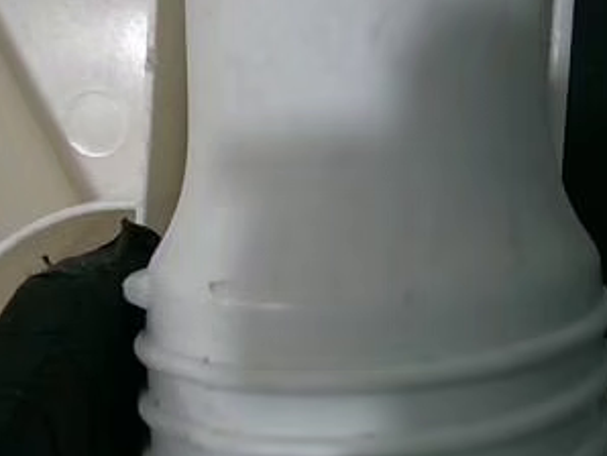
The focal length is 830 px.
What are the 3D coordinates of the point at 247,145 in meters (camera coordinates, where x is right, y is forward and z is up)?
(-0.005, 0.077, 0.008)

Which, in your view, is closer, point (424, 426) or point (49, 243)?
point (424, 426)

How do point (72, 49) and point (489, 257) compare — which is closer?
point (489, 257)

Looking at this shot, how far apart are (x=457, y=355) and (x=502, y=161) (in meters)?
0.02

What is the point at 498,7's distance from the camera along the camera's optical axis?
7.4 cm

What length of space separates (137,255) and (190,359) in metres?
0.02

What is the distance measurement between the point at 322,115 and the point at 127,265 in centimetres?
3.0

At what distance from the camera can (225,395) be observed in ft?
0.24

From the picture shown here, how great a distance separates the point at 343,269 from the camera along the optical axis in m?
0.07

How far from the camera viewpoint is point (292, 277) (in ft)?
0.24

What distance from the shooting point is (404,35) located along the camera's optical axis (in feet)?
0.23

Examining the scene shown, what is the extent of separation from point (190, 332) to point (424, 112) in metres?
0.03

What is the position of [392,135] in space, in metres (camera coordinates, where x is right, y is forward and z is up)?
(0.008, 0.072, 0.008)

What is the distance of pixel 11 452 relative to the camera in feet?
0.22

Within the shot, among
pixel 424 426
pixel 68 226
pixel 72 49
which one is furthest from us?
pixel 72 49

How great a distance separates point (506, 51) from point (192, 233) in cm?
3.4

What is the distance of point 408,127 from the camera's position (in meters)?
0.07

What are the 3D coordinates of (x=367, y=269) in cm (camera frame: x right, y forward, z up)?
(0.5, 7.0, -0.3)

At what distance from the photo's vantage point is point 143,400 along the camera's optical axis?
0.08m

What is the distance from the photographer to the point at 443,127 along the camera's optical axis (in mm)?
72

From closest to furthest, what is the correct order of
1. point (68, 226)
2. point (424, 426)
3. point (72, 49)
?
point (424, 426) → point (68, 226) → point (72, 49)

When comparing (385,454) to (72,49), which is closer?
(385,454)
